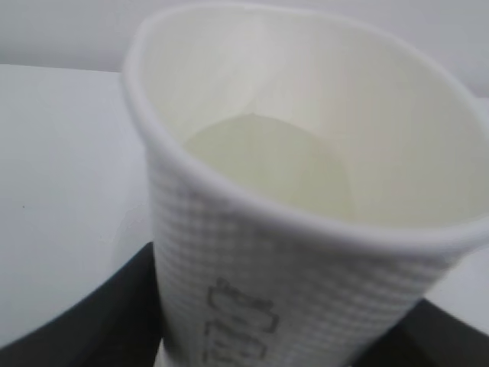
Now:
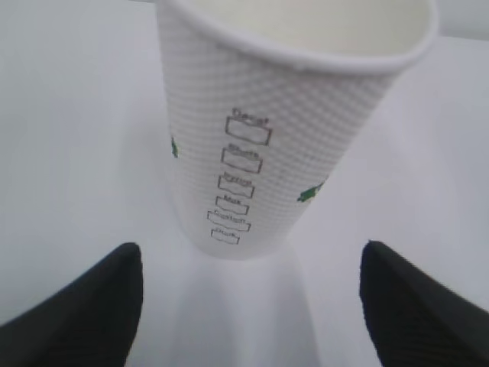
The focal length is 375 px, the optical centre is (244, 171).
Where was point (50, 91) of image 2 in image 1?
[14, 185]
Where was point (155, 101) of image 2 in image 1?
[137, 191]
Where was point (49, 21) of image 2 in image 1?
[28, 97]
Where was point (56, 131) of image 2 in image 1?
[14, 240]
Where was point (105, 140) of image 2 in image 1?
[71, 248]
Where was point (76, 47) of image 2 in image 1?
[54, 128]
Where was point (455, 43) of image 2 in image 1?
[477, 105]
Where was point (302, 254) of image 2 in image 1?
out of view
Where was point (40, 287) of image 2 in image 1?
out of view
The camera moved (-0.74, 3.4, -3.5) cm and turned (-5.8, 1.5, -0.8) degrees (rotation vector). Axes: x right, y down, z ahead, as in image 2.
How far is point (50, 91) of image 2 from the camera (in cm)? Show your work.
Match in image 1: (14, 185)
Lens distortion: small
Without the rotation = (14, 185) rotated by (5.8, -1.5, 0.8) degrees = (0, 144)
Shift in y = 144 − 91 = 53 px
Pixels from centre = 144 − 171 = -27 px
Depth = (focal length × move down − pixels from centre × move ahead) / shift = (375 × 3.4 − (-27) × (-3.5)) / 53 = (1275 − 94.5) / 53 = 1180.5 / 53 = 22.3 cm
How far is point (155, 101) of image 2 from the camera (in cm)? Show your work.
Match in image 1: (137, 191)
Lens distortion: small
Without the rotation = (137, 191) rotated by (5.8, -1.5, 0.8) degrees = (126, 151)
Shift in y = 151 − 101 = 50 px
Pixels from centre = 151 − 171 = -20 px
Depth = (focal length × move down − pixels from centre × move ahead) / shift = (375 × 3.4 − (-20) × (-3.5)) / 50 = (1275 − 70) / 50 = 1205 / 50 = 24.1 cm
